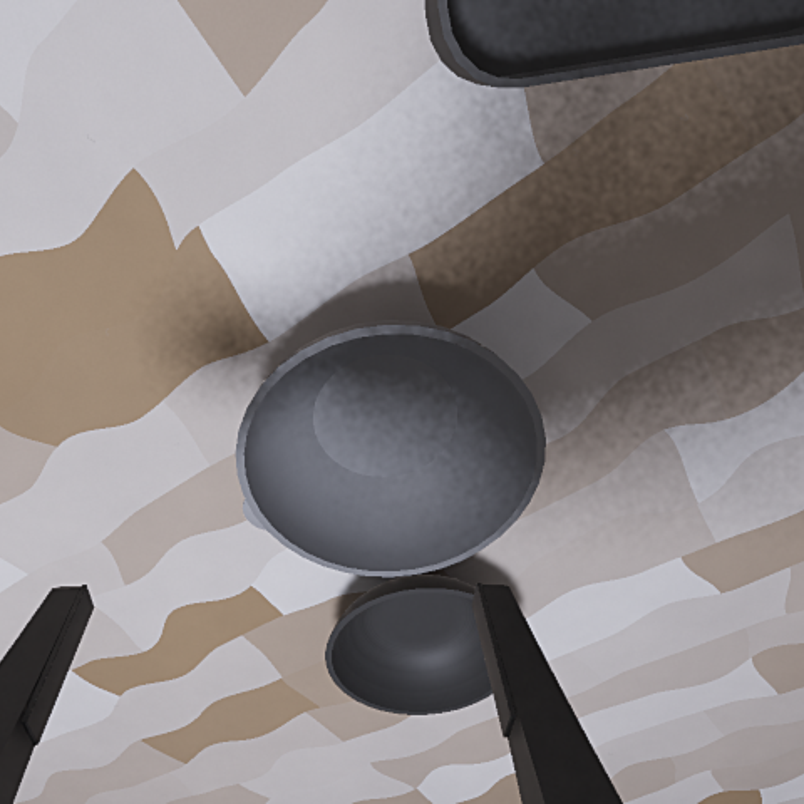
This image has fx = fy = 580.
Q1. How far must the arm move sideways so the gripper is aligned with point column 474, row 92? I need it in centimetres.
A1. For point column 474, row 92: 5.6 centimeters to the right.

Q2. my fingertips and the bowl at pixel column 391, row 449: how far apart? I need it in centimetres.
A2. 11.7 centimeters away.

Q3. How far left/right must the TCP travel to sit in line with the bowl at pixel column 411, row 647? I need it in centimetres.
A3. I'd say 4.9 centimeters to the right.

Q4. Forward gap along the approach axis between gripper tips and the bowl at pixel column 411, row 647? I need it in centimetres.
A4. About 9.7 centimeters.

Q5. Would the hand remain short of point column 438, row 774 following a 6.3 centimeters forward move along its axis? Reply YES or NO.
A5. YES

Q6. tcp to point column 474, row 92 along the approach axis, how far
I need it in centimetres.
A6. Roughly 11.4 centimeters ahead of the tips.

